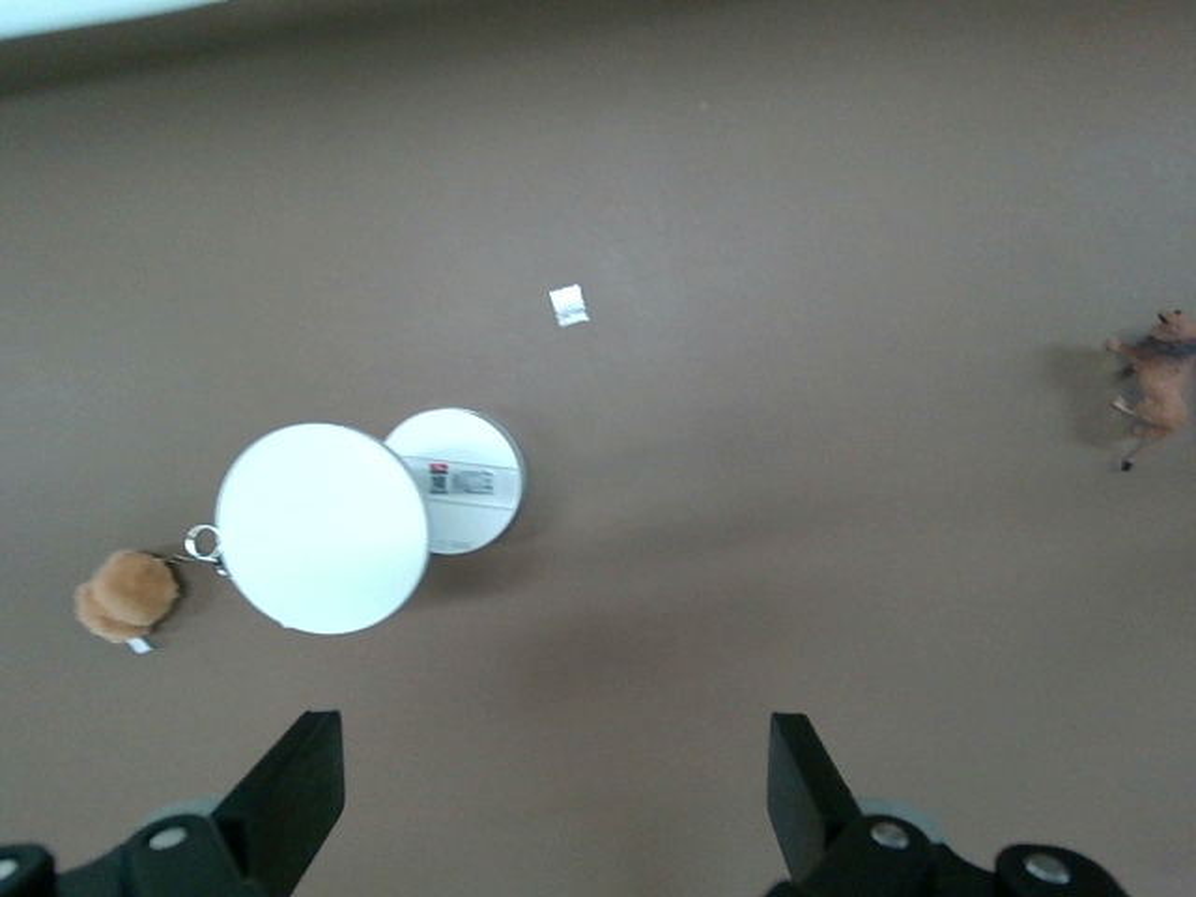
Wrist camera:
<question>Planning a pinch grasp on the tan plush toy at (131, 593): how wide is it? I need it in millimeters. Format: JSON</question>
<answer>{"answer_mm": 78}</answer>
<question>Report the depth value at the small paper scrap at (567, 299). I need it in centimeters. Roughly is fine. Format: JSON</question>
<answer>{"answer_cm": 59}</answer>
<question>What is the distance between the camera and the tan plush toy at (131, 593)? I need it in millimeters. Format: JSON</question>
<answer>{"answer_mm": 583}</answer>
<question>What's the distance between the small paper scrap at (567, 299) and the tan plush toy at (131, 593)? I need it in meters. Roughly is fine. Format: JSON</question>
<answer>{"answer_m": 0.43}</answer>
